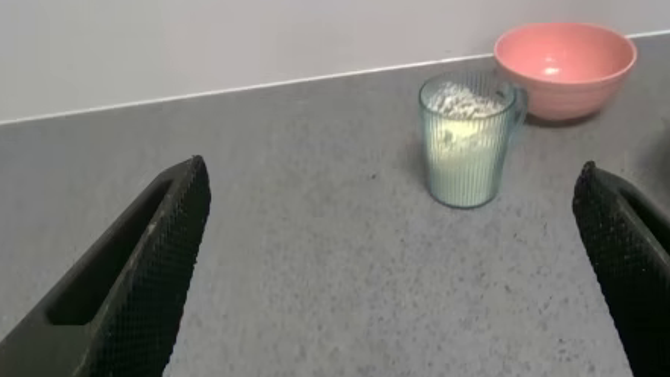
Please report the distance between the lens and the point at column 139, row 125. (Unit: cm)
68.3 cm
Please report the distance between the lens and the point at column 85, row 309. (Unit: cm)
8.1 cm
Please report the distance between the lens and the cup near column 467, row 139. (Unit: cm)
41.2 cm
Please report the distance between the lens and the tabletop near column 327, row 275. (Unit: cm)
43.5 cm
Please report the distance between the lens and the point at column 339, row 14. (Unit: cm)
66.1 cm
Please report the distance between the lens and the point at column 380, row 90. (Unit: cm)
66.4 cm
